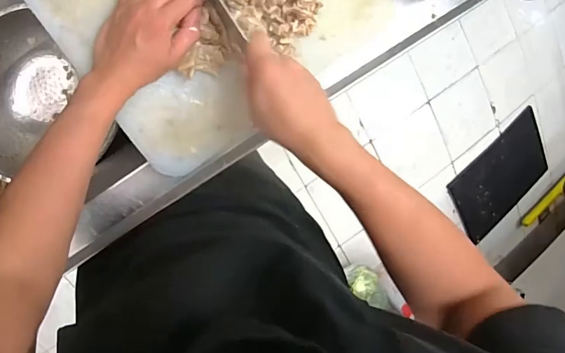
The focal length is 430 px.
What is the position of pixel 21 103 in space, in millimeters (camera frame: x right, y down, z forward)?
(-524, -148, 748)

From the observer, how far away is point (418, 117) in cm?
165.1

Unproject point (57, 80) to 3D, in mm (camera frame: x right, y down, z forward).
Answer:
(-452, -195, 772)

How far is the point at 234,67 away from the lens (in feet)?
1.721

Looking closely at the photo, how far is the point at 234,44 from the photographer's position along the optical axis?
1.652 ft

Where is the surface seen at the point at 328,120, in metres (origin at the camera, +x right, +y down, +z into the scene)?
(0.046, -0.055, 0.425)

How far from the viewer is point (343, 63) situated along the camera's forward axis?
0.559m

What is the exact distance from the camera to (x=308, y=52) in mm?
534

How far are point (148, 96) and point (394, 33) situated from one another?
13.83 inches

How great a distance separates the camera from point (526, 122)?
1827 millimetres

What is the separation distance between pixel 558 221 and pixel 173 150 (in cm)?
238.0

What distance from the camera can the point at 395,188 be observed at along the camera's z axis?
1.298 ft

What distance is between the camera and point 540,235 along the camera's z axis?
2.101m

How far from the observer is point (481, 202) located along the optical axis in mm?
1829

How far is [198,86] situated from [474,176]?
157.7 centimetres

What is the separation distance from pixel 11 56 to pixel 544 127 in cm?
221.0
